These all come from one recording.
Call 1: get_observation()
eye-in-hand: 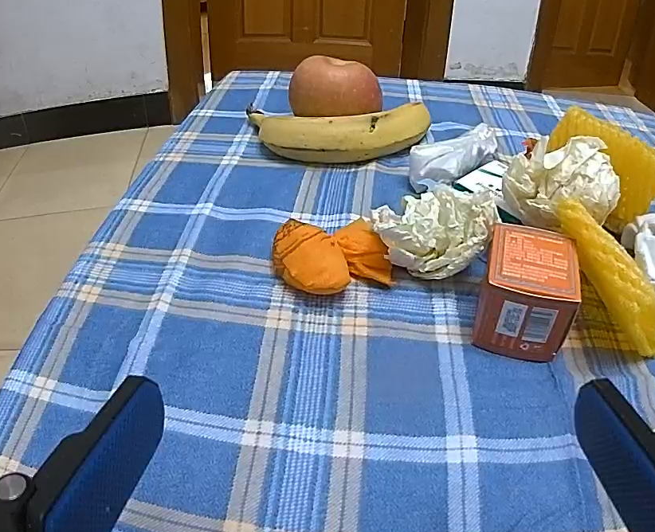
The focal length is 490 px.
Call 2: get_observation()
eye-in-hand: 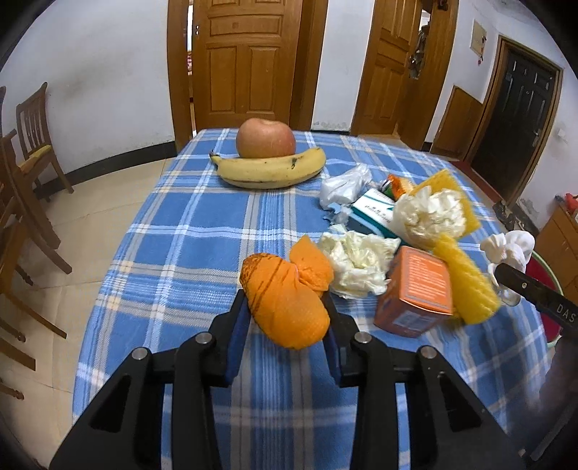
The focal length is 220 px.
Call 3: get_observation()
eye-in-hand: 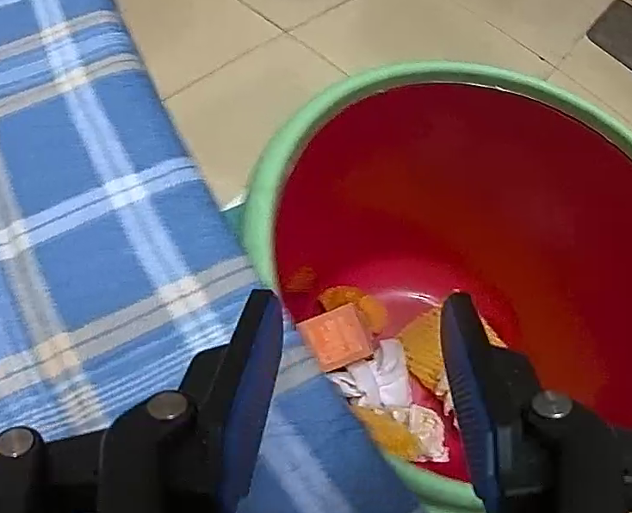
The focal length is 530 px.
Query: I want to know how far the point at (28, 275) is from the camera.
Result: 166 millimetres
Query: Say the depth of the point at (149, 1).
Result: 1096 millimetres
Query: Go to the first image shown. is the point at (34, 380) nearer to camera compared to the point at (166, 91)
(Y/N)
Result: Y
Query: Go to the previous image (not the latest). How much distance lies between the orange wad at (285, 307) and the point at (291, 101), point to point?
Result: 1788 millimetres
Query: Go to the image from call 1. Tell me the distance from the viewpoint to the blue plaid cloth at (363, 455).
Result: 193 millimetres
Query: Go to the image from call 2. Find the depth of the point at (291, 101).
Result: 1498 millimetres
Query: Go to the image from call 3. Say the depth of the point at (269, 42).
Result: 1087 millimetres
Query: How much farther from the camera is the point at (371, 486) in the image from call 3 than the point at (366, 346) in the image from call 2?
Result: 84 millimetres
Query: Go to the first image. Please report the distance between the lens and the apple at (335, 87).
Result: 356 millimetres
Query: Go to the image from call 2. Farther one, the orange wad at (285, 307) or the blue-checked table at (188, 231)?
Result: the blue-checked table
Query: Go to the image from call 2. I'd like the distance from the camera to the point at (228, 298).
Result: 159 millimetres
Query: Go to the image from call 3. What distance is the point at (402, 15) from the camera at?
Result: 1216 millimetres
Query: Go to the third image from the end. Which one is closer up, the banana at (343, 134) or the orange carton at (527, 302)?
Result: the orange carton
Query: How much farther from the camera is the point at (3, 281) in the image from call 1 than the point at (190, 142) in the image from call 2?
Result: 729 millimetres
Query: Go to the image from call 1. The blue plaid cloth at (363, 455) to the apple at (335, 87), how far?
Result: 270 millimetres
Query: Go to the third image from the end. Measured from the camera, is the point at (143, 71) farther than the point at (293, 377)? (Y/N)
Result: Y
